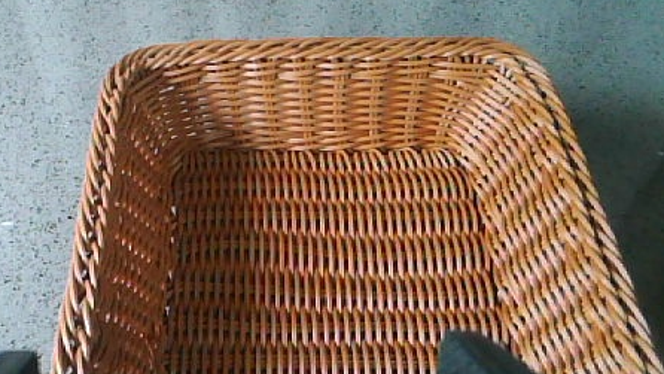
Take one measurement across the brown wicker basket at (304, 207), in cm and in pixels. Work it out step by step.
True span ≈ 24.2 cm
Edge pixels: (61, 316), (637, 311)
Apparent span = √((637 - 61)² + (316 - 311)²) = 576 px
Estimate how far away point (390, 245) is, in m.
0.39
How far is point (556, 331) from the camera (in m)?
0.34
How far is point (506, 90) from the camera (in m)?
0.41
